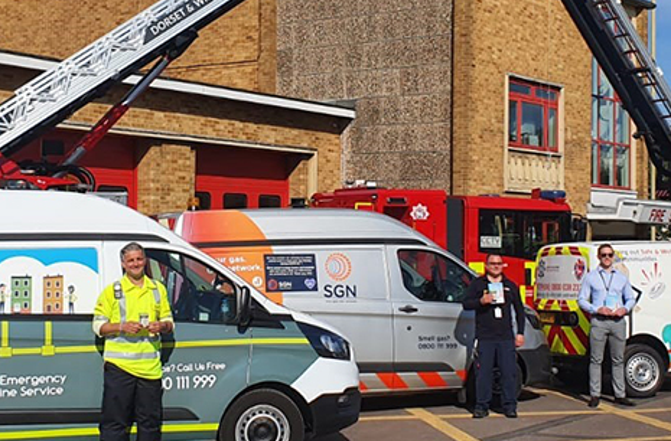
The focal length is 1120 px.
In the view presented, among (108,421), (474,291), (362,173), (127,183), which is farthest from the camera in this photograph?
(362,173)

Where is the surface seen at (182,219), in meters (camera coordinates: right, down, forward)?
(-1.65, -0.01, 12.03)

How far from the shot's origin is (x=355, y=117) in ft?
84.9

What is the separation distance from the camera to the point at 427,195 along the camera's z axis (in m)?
18.3

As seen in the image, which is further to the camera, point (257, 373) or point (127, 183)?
point (127, 183)

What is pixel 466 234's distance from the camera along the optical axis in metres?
18.2

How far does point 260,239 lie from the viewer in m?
11.5

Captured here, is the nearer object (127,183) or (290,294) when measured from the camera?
(290,294)

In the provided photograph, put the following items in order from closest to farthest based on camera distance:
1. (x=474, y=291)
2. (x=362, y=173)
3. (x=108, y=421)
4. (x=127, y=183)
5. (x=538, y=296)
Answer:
1. (x=108, y=421)
2. (x=474, y=291)
3. (x=538, y=296)
4. (x=127, y=183)
5. (x=362, y=173)

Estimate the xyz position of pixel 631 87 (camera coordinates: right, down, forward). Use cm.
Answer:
(509, -230, 1943)

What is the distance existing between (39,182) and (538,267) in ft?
20.2

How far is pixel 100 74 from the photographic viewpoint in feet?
45.1

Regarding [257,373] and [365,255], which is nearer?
[257,373]

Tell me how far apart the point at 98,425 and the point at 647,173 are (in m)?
27.4

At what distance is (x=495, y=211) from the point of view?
18447 millimetres

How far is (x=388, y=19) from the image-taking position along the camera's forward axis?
1006 inches

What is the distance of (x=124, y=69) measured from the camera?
1389 cm

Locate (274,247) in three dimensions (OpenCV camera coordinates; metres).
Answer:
(-0.63, 0.27, 11.54)

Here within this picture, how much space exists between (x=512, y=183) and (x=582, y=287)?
1426cm

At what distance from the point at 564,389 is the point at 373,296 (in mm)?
3258

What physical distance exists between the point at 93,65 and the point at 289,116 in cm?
1066

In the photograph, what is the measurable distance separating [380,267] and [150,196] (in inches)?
393

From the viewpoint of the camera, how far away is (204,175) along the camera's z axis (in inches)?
887
